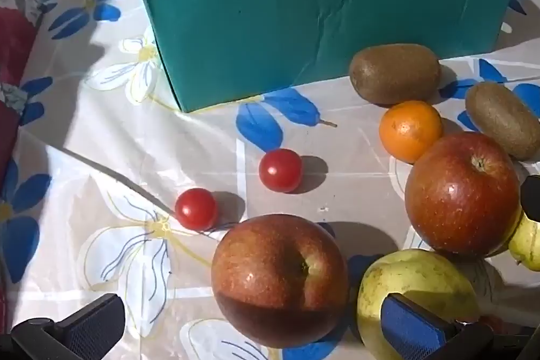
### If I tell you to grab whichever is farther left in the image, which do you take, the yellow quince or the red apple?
the red apple

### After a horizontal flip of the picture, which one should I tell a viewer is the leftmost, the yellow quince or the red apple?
the yellow quince

